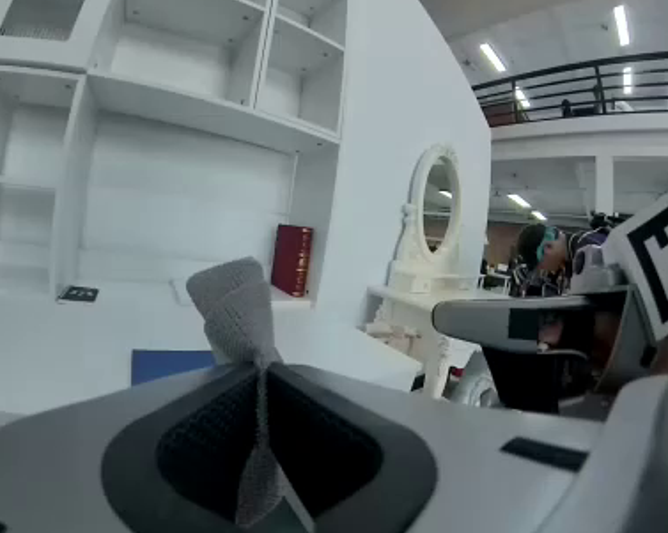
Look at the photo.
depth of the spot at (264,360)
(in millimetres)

Roughly 109mm from the viewpoint.

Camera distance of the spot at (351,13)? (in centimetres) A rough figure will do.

Somewhere near 72cm.

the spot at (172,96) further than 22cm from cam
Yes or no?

Yes

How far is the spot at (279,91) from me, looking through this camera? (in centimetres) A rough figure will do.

The camera is 85cm from the spot at (279,91).

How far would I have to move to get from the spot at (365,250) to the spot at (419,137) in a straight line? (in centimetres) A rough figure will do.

Best guess: 74cm.

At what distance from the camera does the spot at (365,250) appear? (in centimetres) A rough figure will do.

It's 130cm away.

